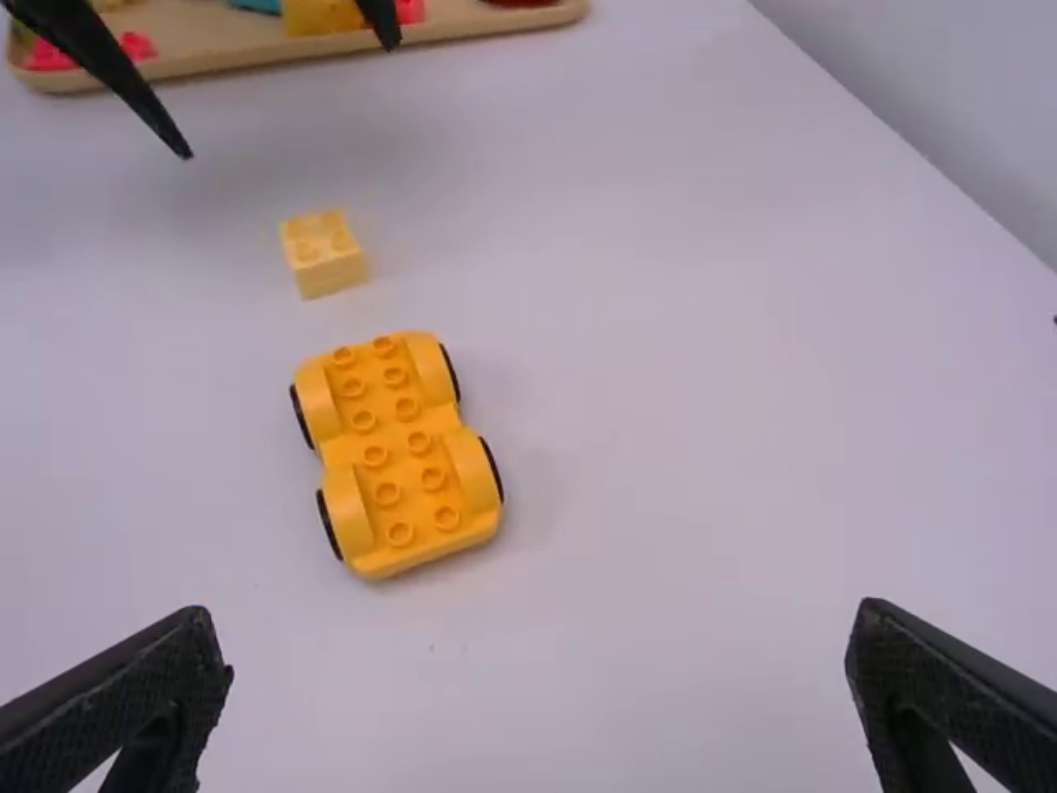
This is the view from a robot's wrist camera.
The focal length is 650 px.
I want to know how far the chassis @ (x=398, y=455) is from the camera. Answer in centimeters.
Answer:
23.3cm.
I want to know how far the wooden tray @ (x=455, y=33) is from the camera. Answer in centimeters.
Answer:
43.4cm.
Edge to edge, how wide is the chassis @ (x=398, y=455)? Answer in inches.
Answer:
2.1in.
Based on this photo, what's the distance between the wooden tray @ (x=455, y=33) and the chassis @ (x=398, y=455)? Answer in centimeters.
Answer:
33.5cm.
